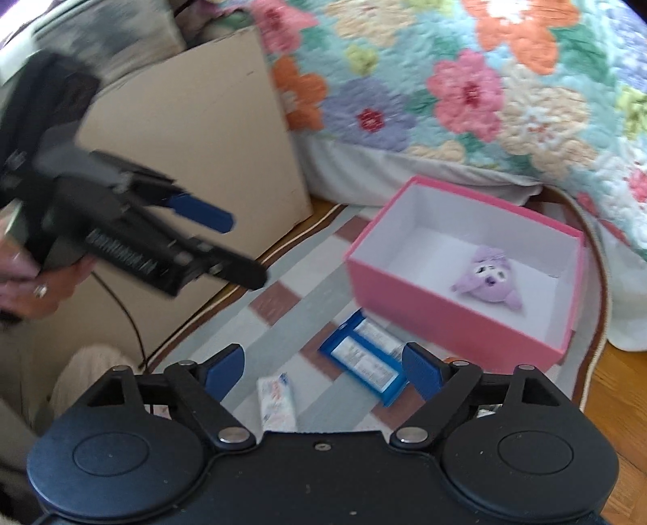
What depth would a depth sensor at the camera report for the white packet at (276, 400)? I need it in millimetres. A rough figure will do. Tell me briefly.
346 mm, roughly.
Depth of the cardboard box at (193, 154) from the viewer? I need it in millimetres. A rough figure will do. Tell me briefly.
372 mm.
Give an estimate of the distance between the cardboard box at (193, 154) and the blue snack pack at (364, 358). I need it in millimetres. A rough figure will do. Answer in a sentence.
That's roughly 362 mm.
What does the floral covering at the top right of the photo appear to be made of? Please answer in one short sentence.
The floral covering appears to be made of fabric.
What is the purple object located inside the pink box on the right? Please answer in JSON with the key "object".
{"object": "plush toy"}
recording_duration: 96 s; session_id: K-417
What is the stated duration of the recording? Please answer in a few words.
96 seconds
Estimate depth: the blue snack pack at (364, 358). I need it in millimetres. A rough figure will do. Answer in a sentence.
That's 364 mm.
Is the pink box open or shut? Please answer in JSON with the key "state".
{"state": "open"}
